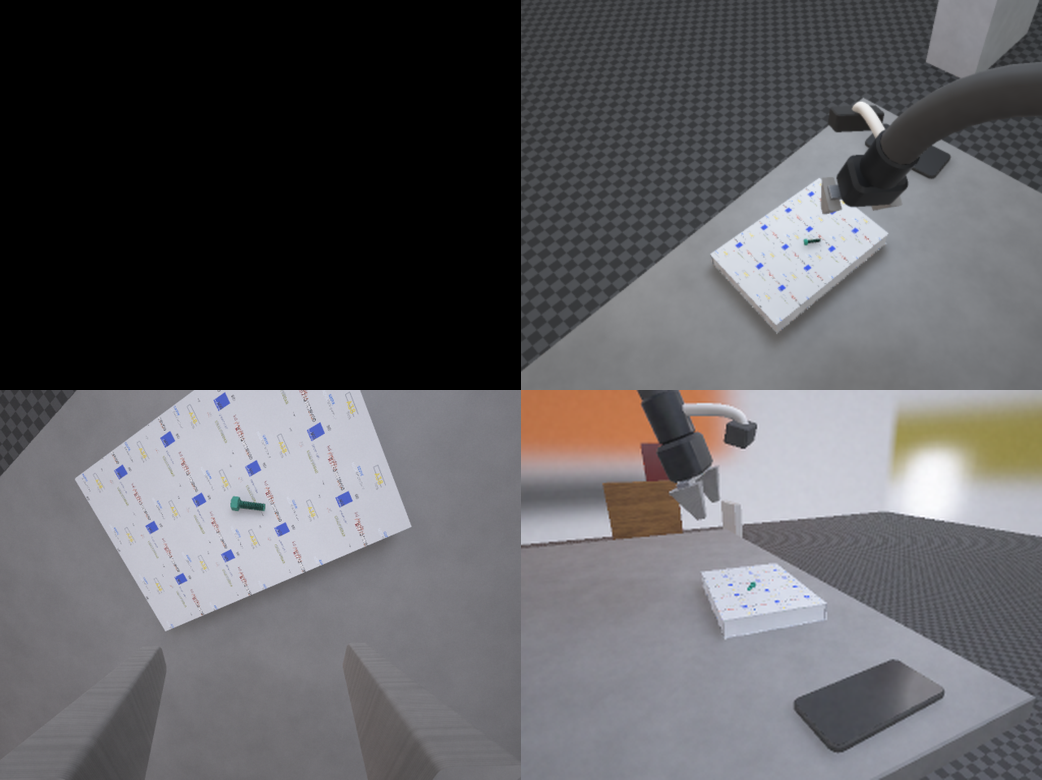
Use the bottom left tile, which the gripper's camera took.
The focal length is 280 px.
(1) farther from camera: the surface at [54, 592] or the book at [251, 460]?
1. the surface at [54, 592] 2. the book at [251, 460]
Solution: 1
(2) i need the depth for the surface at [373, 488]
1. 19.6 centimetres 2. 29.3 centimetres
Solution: 1
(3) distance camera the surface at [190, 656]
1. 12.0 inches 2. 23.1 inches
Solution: 1
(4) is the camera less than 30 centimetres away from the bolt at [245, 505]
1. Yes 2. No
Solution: 1
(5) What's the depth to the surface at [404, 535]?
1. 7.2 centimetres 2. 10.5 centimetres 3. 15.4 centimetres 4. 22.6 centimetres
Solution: 4
